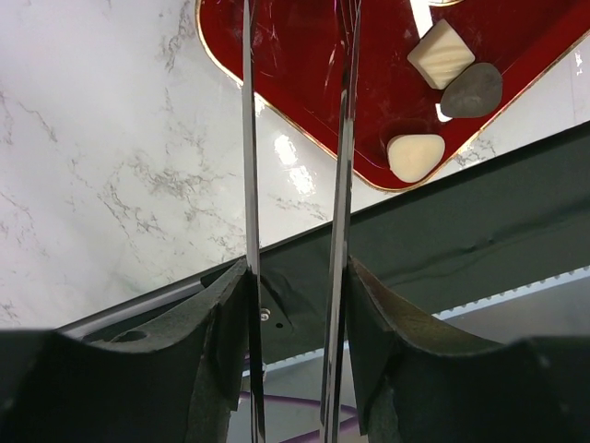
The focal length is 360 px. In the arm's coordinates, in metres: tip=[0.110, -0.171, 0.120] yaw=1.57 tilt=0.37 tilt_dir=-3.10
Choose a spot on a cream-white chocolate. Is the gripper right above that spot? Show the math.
Cream-white chocolate: at (412, 154)
Where the gripper would land: (300, 168)
Error right in the picture ≈ 0.069 m
Error up in the picture ≈ 0.017 m
Picture right, in the arm's axes = (cos(yaw), sin(yaw)) = (cos(1.57), sin(1.57)) = (0.001, 1.000)
Picture up, in the arm's axes = (-sin(yaw), cos(yaw)) = (-1.000, 0.001)
Move = error right × picture right + error up × picture up = 0.069 × (0.001, 1.000) + 0.017 × (-1.000, 0.001) = (-0.017, 0.069) m
New position = tip + move = (0.110, -0.171) + (-0.017, 0.069) = (0.093, -0.102) m
Length of the move = √((-0.017)² + 0.069²) = 0.071 m
Lined up (within 0.02 m)? 0.071 ≥ 0.02, so no
